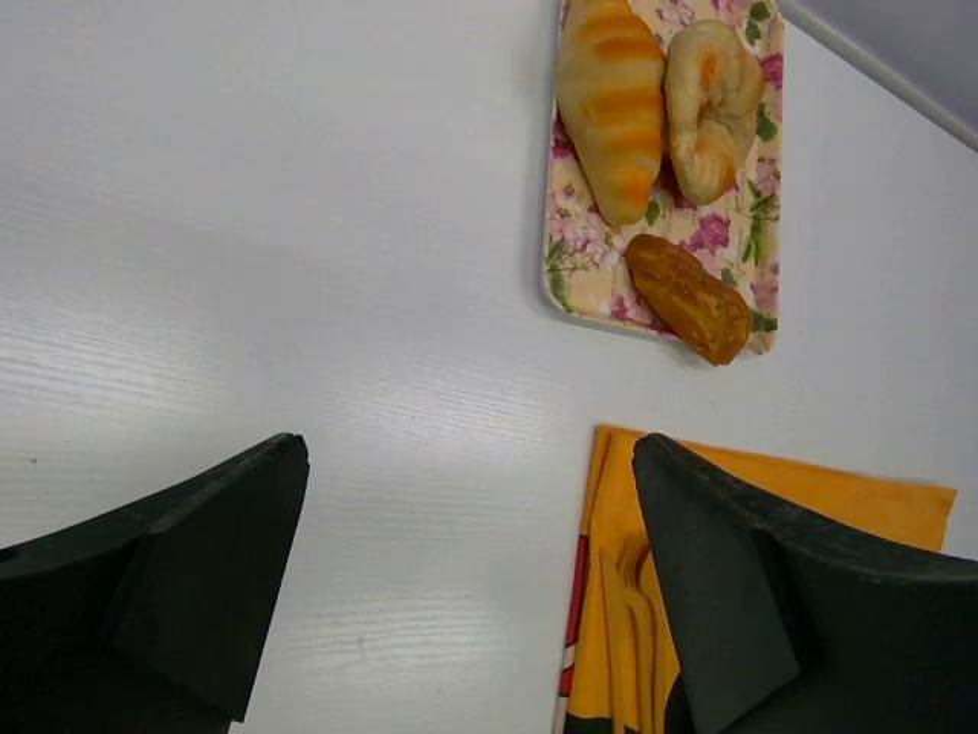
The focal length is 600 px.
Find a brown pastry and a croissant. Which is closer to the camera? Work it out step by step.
Brown pastry: pixel (694, 302), depth ≈ 38.3 cm
Croissant: pixel (608, 54), depth ≈ 33.9 cm
Compare the depths: 33.9 < 38.3
Closer: croissant
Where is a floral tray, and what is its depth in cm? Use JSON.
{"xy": [731, 233], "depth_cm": 45.1}
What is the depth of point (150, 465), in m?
0.26
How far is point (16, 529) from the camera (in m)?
0.24
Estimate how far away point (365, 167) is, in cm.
32.1
